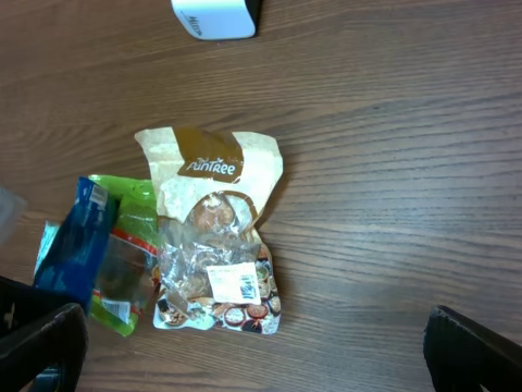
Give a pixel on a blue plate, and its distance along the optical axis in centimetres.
There isn't a blue plate in this view.
Does the green packet seen at (121, 261) lie closer than 16 cm to the tips of the claw? (yes/no)
no
